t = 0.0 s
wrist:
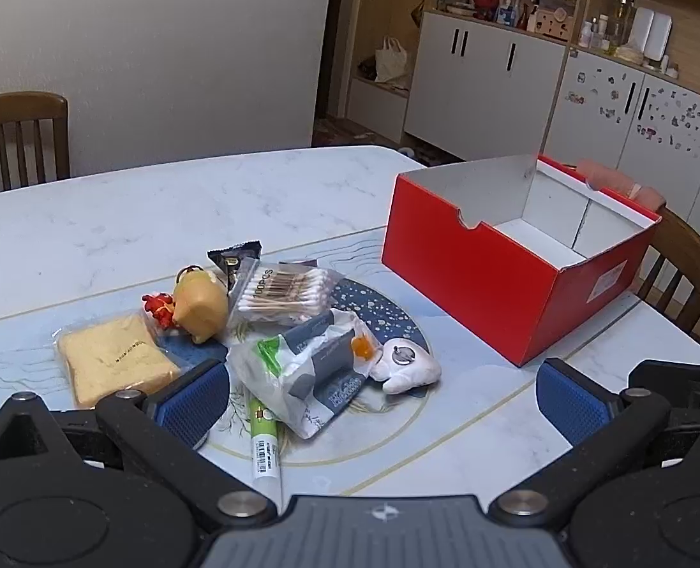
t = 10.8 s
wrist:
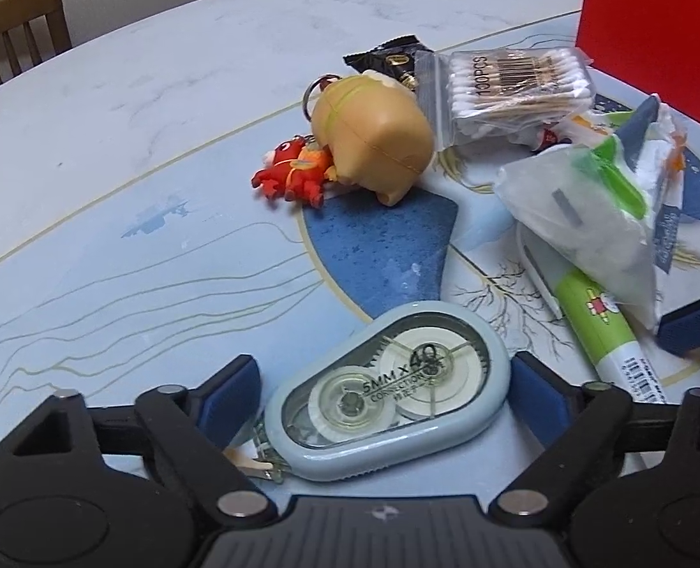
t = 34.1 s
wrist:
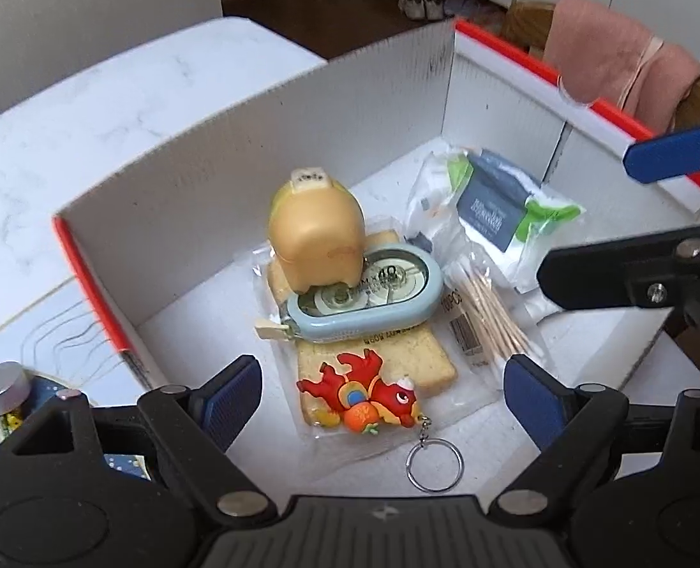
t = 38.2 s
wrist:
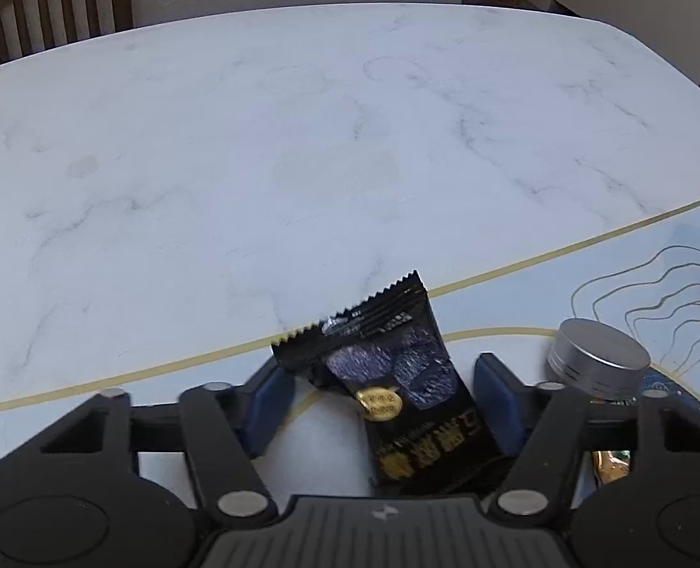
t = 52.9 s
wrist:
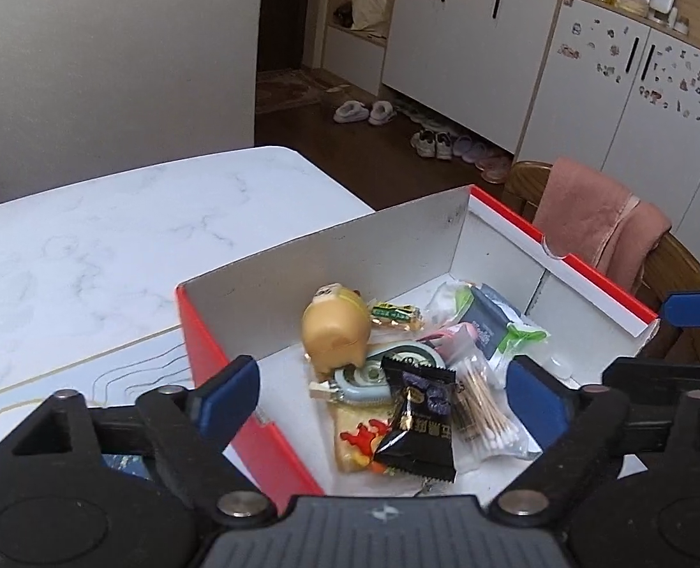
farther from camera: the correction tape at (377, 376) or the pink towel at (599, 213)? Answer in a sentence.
It would be the pink towel.
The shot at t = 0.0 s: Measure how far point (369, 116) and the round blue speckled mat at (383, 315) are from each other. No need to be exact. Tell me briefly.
3.0m
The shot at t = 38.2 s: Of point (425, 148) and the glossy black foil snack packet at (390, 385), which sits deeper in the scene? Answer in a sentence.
It's point (425, 148).
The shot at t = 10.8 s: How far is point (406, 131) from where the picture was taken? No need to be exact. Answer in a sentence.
The camera is 0.2m from point (406, 131).
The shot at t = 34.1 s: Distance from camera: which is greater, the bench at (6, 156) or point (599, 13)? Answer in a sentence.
That would be point (599, 13).
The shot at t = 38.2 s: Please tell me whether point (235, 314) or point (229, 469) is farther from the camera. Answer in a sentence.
It's point (235, 314).
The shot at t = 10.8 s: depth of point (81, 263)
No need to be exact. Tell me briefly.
Somewhere near 0.2m.
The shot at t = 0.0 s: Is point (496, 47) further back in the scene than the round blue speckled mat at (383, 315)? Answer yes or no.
yes
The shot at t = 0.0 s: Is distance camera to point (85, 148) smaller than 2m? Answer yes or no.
yes
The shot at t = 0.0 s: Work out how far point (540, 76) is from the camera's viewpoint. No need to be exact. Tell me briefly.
Roughly 2.1m from the viewpoint.
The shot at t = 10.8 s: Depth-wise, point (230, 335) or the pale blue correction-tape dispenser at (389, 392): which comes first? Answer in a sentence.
The pale blue correction-tape dispenser at (389, 392) is in front.
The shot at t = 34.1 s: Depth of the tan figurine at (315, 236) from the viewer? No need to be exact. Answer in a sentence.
Its depth is about 0.2m.
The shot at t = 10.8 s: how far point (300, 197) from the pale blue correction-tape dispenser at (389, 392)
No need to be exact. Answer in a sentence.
I'd say 0.1m.
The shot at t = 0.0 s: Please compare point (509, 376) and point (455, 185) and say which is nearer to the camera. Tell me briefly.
Point (509, 376), I think.
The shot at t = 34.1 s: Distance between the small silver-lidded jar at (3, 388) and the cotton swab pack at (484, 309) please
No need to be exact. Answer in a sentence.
That's roughly 0.3m.
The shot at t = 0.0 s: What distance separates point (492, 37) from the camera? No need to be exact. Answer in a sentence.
The camera is 2.2m from point (492, 37).
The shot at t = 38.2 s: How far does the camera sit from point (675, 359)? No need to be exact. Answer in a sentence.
It's roughly 0.2m from the lens.
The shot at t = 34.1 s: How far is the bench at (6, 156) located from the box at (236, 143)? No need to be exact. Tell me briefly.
About 0.3m.
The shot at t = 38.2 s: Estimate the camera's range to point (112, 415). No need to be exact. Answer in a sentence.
I'd say 0.1m.
